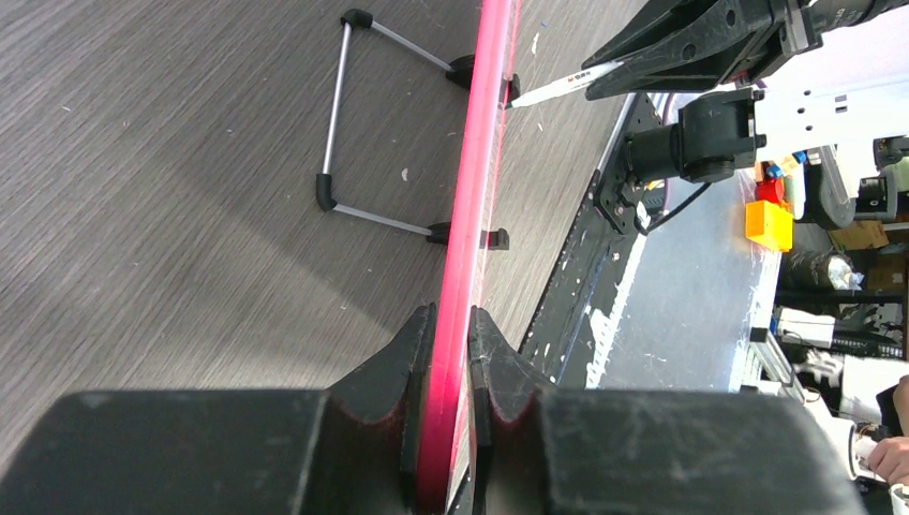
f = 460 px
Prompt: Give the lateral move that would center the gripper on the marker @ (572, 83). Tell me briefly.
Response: About 80 millimeters right.

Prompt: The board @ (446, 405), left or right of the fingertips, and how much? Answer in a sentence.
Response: It comes to 1 millimeter right.

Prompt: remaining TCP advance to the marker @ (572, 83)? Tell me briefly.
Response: About 200 millimeters.

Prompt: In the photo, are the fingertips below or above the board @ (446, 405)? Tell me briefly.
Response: In the photo, the fingertips are above the board @ (446, 405).

